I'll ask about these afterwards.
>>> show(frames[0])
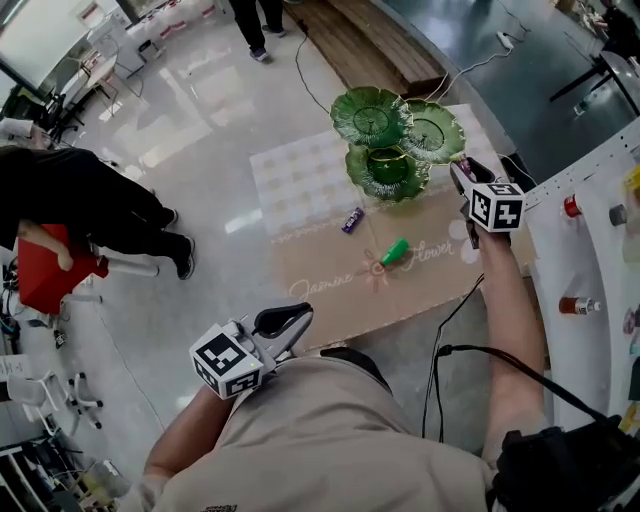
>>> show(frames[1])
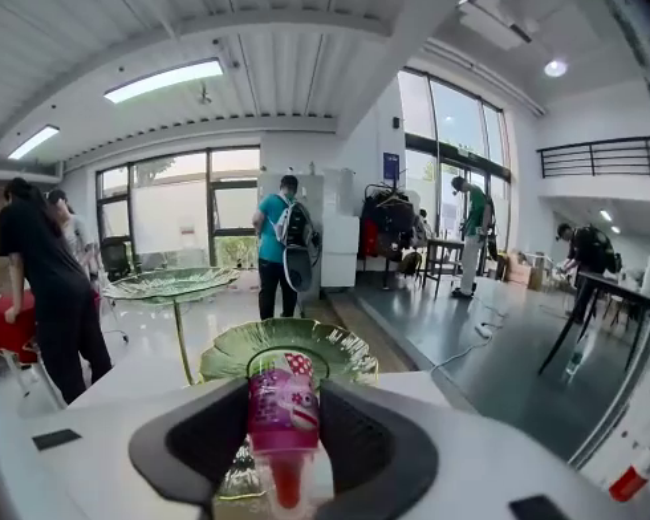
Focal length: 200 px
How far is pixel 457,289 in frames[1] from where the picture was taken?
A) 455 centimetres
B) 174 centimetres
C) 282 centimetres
C
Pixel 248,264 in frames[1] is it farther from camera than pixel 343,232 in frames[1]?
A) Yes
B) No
A
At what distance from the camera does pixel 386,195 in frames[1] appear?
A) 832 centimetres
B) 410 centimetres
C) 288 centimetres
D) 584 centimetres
C
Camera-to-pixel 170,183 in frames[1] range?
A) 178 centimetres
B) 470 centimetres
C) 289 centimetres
C
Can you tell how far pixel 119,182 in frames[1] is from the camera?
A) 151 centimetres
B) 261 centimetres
B
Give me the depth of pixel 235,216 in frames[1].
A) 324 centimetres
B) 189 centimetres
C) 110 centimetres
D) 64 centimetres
A
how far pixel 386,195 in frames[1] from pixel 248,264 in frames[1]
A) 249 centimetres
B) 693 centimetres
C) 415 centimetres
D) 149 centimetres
A
